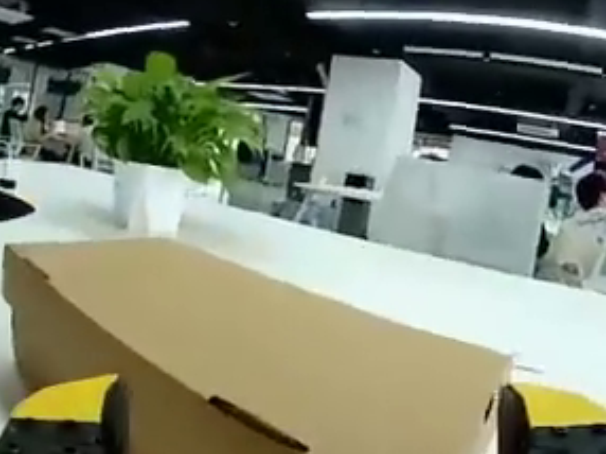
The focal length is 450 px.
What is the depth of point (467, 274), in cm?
90.5
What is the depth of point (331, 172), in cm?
586.2
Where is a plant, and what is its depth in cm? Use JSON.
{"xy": [157, 115], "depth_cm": 74.8}
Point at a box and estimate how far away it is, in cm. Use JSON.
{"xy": [312, 431], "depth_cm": 13.1}
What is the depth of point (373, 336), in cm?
23.5
